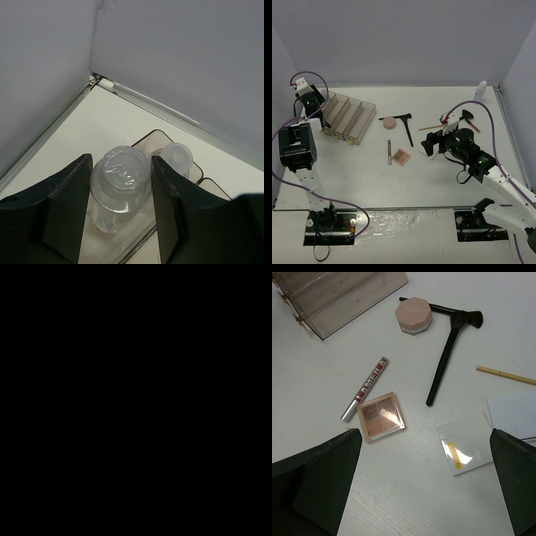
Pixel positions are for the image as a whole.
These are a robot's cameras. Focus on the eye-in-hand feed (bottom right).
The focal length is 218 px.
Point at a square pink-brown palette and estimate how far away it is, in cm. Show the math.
Location: (381, 417)
Edges: (360, 425), (399, 410)
Apparent size = sqrt((399 - 360)^2 + (425 - 410)^2) = 42 px
Actual size ≈ 6.9 cm
Distance from the camera = focal length * actual size / apparent size = 218 * 6.9 / 42 = 35.8 cm
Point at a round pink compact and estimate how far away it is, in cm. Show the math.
Location: (413, 315)
Edges: (409, 299), (420, 332)
Apparent size = sqrt((420 - 409)^2 + (332 - 299)^2) = 35 px
Actual size ≈ 6.7 cm
Distance from the camera = focal length * actual size / apparent size = 218 * 6.7 / 35 = 41.7 cm
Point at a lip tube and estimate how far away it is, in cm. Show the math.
Location: (364, 388)
Edges: (343, 420), (386, 358)
Apparent size = sqrt((386 - 343)^2 + (420 - 358)^2) = 75 px
Actual size ≈ 13.1 cm
Distance from the camera = focal length * actual size / apparent size = 218 * 13.1 / 75 = 38.1 cm
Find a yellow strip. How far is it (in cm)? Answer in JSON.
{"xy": [455, 455], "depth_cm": 31.2}
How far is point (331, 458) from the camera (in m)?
0.104
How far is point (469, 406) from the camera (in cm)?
34.5
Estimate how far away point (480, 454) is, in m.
0.308
